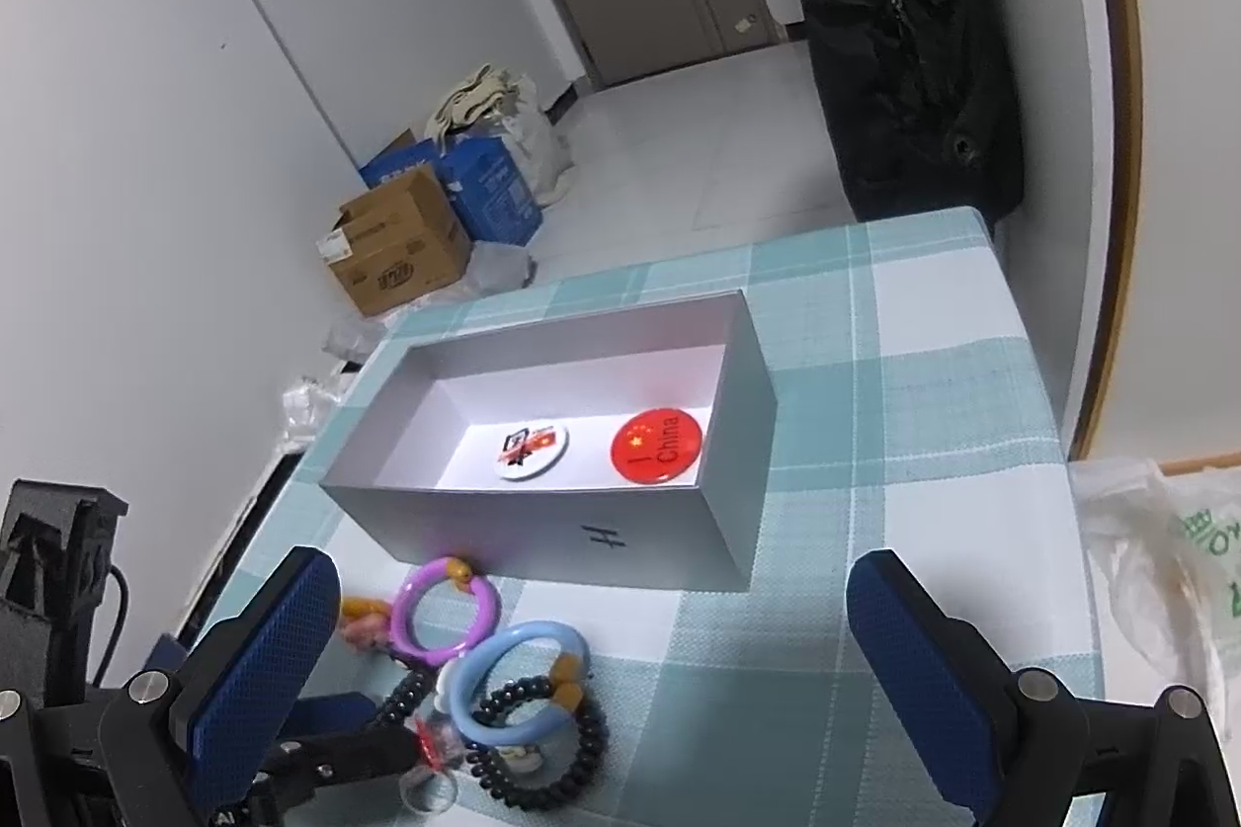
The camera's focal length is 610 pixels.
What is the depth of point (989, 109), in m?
0.351
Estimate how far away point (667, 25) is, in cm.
218.0
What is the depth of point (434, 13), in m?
1.650
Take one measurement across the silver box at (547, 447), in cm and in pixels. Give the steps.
Physical size ≈ 11.4 cm
Endpoints: (542, 579), (553, 319)
Size in the image = √((553 - 542)² + (579 - 319)²) = 260 px
